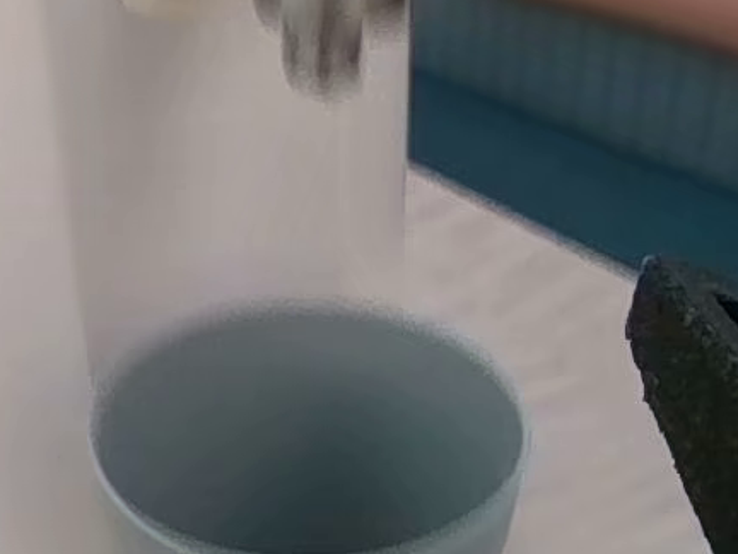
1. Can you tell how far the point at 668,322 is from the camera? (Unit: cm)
12.6 cm.
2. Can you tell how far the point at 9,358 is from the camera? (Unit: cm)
23.5 cm.
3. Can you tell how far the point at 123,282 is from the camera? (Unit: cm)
23.9 cm.
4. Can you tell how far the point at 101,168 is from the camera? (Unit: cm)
22.4 cm.
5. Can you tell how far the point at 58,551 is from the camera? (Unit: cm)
26.6 cm.
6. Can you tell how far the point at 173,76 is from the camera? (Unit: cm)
22.9 cm.
